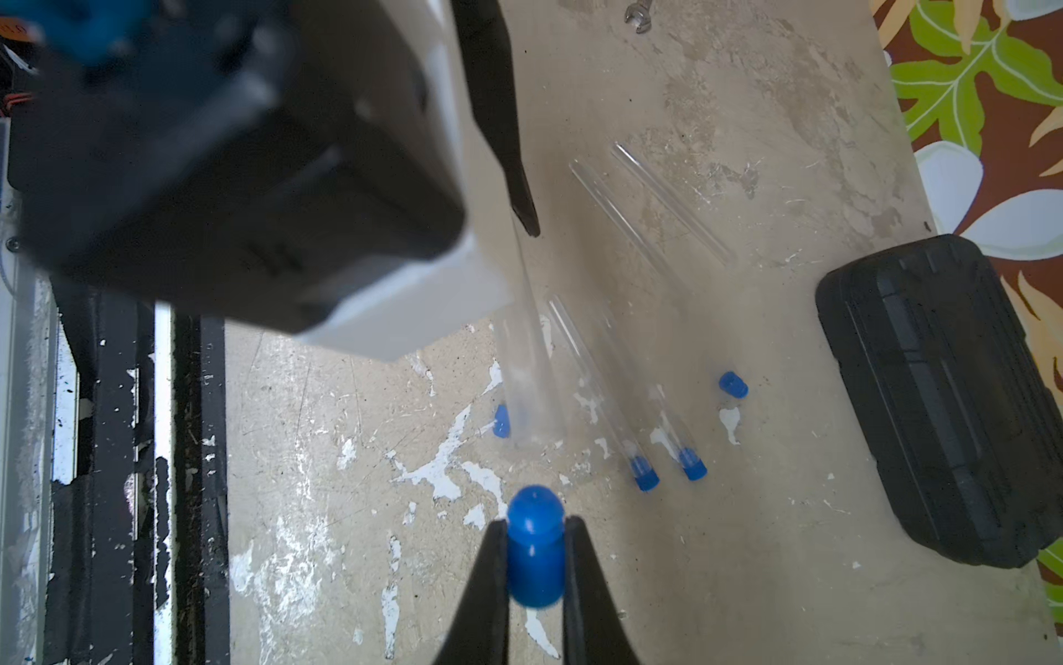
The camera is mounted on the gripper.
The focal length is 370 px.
The blue stopper at pixel 537,511 is roughly 0.013m across.
Looking through the camera, the test tube at pixel 618,430 is about 0.299m away.
For the black case at pixel 958,414 versus the blue stopper at pixel 537,511, the deeper object is the black case.
